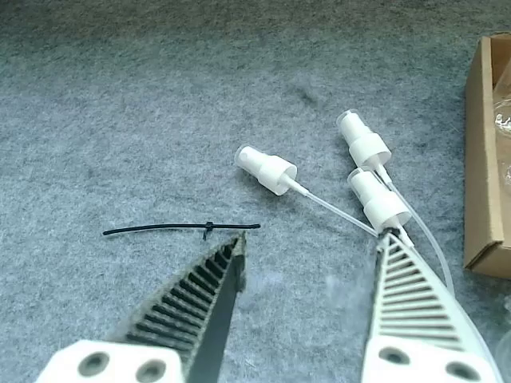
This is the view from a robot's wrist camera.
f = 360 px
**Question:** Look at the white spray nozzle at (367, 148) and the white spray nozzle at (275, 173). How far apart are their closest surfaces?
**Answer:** About 3.6 centimetres.

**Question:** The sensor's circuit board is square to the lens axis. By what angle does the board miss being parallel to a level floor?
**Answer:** About 32°.

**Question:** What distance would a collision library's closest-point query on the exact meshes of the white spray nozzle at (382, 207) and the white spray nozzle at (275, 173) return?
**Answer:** About 2.7 centimetres.

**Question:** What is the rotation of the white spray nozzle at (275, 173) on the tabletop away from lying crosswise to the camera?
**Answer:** About 35°.

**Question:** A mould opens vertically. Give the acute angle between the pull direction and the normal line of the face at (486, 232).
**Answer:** About 88°.

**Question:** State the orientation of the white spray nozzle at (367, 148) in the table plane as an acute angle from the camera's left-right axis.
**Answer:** About 66°.

